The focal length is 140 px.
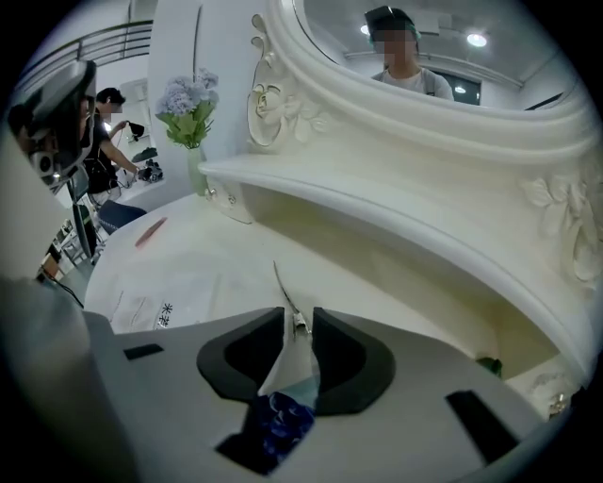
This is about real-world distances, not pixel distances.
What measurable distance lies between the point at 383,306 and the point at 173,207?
0.477 m

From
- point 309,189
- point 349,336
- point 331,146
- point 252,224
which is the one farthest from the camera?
point 252,224

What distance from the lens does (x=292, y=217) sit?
243mm

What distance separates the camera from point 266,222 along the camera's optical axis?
0.230 metres

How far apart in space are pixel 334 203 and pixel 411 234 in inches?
1.99

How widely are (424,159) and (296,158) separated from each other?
0.177 m

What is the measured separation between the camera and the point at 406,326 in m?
0.100

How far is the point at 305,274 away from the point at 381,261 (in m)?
0.097

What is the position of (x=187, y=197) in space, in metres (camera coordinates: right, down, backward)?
(-0.340, -0.121, -0.341)

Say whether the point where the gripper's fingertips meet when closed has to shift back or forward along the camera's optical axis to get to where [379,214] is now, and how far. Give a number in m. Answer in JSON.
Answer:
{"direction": "back", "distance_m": 0.031}

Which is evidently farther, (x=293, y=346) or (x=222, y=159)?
(x=222, y=159)

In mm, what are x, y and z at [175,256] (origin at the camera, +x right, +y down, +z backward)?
(-178, 24, -159)

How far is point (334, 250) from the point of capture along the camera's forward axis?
0.592ft

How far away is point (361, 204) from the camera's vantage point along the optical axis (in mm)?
82

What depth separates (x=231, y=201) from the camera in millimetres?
212

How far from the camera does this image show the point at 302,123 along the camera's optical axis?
0.189 meters

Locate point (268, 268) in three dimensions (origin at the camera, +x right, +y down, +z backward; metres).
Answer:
(-0.039, 0.033, -0.154)

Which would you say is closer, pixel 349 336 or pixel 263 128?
pixel 349 336

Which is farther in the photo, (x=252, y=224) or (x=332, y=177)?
(x=252, y=224)

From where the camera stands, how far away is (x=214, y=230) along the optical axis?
0.210 metres

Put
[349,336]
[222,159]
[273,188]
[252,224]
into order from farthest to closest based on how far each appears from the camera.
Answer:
[222,159]
[252,224]
[273,188]
[349,336]

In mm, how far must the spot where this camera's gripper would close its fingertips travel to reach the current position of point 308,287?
33

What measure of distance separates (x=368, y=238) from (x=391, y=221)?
0.448 ft

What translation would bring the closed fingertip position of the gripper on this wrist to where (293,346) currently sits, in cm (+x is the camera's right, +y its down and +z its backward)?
(-0.2, 4.2, -0.1)

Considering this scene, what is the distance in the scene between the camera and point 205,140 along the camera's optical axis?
12.05 inches

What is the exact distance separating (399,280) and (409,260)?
0.044 m

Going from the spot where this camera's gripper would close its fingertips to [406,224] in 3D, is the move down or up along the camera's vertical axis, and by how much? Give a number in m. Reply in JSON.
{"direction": "up", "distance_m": 0.061}
